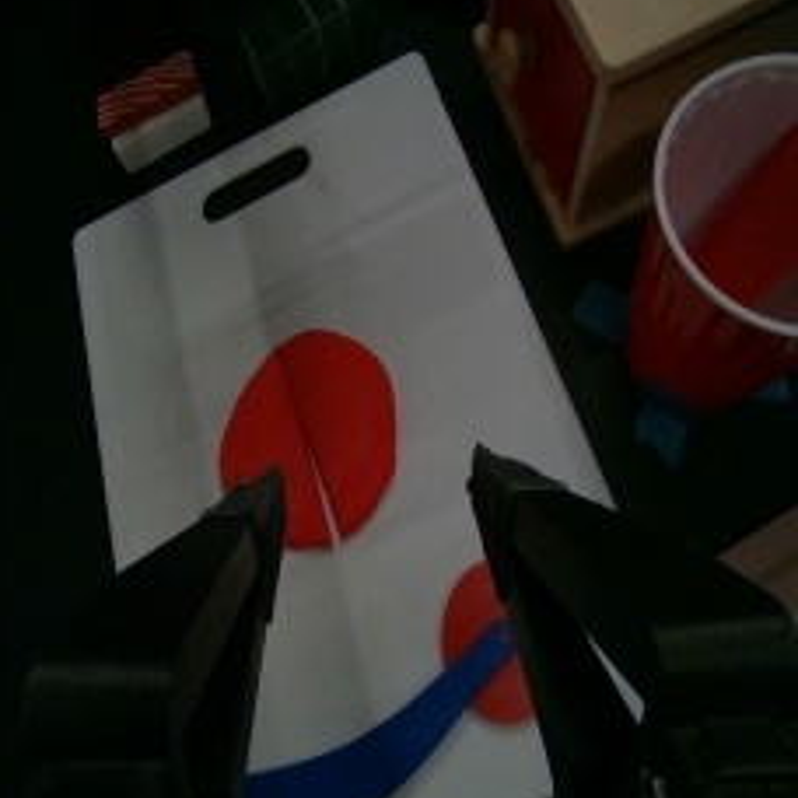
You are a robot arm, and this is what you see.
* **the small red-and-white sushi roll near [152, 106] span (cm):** 8
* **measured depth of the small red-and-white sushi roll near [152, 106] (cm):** 42
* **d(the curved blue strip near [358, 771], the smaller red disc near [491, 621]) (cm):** 9
